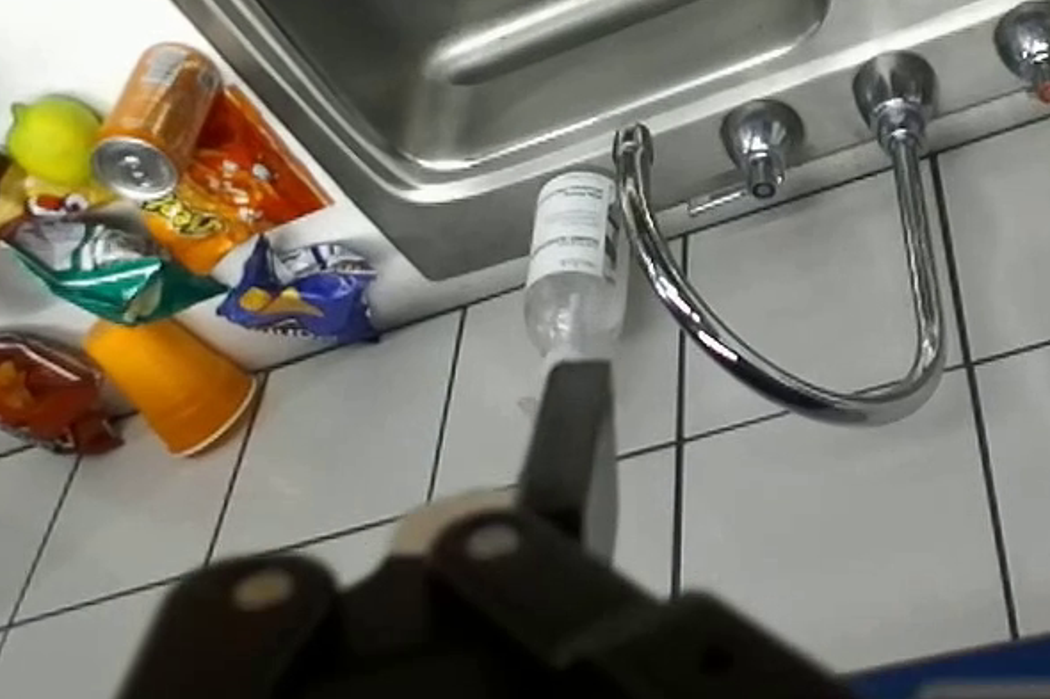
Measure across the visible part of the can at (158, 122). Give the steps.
Physical span ≈ 6.0 cm
Edge pixels: (116, 101), (196, 141)
Apparent span = √((196 - 116)² + (141 - 101)²) = 89 px
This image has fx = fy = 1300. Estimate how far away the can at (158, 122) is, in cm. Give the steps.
Distance from the camera = focal length · physical span / apparent span = 1300 · 6.0 / 89 = 87.6 cm
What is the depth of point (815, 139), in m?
0.924
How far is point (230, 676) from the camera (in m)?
0.097
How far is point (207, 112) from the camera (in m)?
0.915
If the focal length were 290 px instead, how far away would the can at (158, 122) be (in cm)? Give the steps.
Distance from the camera = focal length · physical span / apparent span = 290 · 6.0 / 89 = 19.6 cm
